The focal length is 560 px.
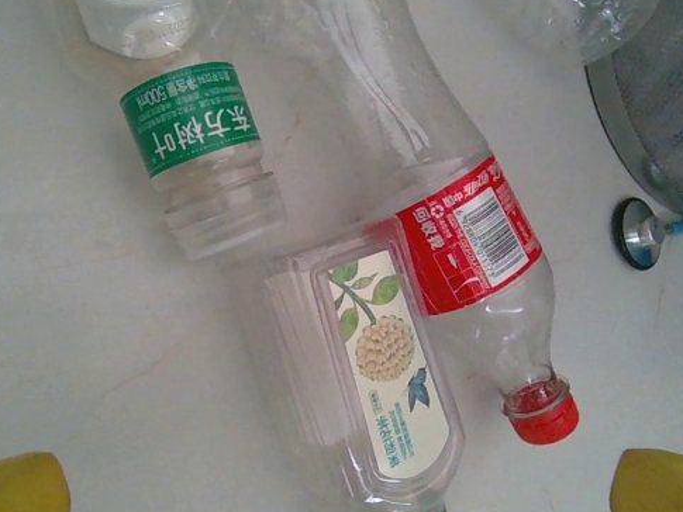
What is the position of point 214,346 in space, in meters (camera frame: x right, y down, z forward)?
(-0.050, 0.036, 0.216)

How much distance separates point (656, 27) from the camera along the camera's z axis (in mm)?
306

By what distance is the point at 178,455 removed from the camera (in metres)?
0.205

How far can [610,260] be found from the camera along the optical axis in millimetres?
336

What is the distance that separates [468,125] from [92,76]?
0.143m

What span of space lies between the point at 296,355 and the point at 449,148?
0.096 meters

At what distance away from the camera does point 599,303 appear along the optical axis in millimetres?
328

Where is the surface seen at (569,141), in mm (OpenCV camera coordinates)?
(134, -67, 329)

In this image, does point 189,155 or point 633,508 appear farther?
point 189,155

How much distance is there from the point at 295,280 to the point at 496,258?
3.20 inches

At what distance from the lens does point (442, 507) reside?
207mm

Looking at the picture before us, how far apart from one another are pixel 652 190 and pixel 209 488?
0.316 meters

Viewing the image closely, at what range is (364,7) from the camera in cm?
20.2

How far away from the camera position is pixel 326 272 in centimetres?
17.9

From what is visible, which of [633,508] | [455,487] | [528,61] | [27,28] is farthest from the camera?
[528,61]

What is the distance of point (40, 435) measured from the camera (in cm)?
18.4

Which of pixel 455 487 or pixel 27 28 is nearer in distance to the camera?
pixel 27 28

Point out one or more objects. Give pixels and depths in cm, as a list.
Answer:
- small metal disc [642, 231]: 34.6 cm
